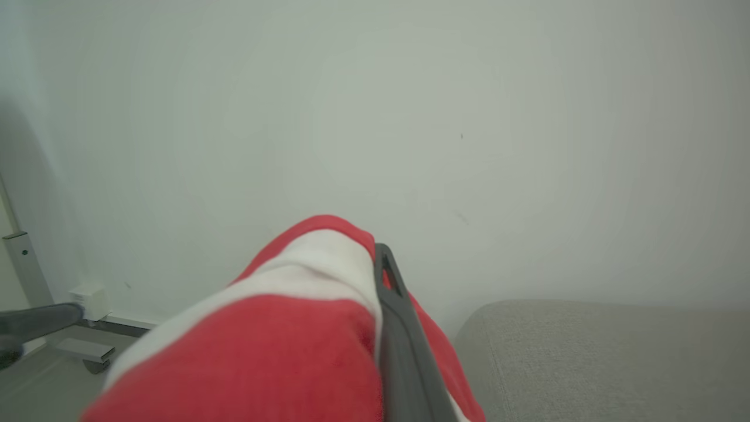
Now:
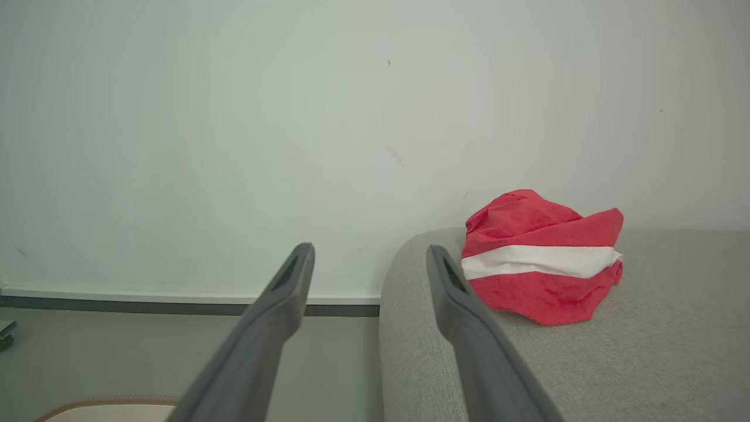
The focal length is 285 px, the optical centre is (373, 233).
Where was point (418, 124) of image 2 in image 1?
[490, 193]
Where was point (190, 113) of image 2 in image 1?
[283, 181]
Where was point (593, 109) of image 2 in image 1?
[683, 179]
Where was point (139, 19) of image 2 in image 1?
[251, 106]
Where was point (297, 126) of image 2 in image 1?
[374, 193]
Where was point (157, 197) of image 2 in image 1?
[247, 249]
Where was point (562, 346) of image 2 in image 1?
out of view
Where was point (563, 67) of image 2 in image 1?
[646, 137]
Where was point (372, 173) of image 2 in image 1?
[441, 238]
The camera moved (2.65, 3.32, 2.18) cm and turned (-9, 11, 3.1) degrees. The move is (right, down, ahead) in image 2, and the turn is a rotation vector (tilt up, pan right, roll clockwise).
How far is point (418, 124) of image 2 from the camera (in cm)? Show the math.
In image 1: (490, 193)
Lens distortion: small
With the camera's turn undone = (490, 193) rotated by (9, -11, -3.1) degrees = (430, 145)
Parallax in y = 145 - 124 = 21 px
Pixels from centre = 145 - 233 = -88 px
Depth = (focal length * move down - pixels from centre * move ahead) / parallax = (285 * 3.32 - (-88) * 2.18) / 21 = (946.2 - (-191.84)) / 21 = 1138.04 / 21 = 54.2 cm
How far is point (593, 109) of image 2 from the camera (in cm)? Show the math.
In image 1: (683, 179)
Lens distortion: too large to triangulate
Estimated depth ~ 53.1 cm
